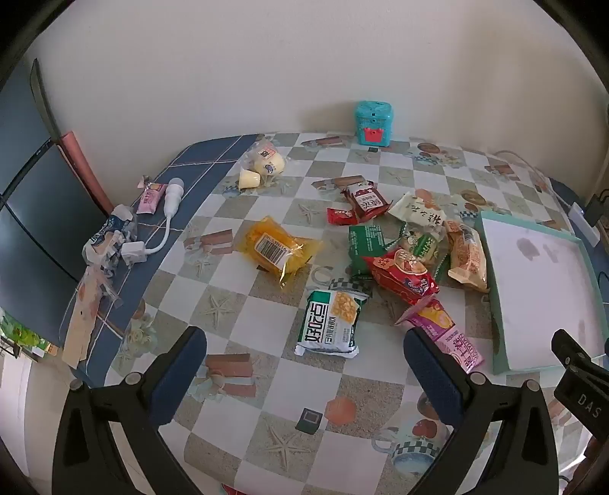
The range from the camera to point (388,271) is 21.6 cm.
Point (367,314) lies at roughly 24.7 cm from the camera.
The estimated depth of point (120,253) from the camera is 34.3 cm.
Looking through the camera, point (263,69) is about 42.1 cm away.
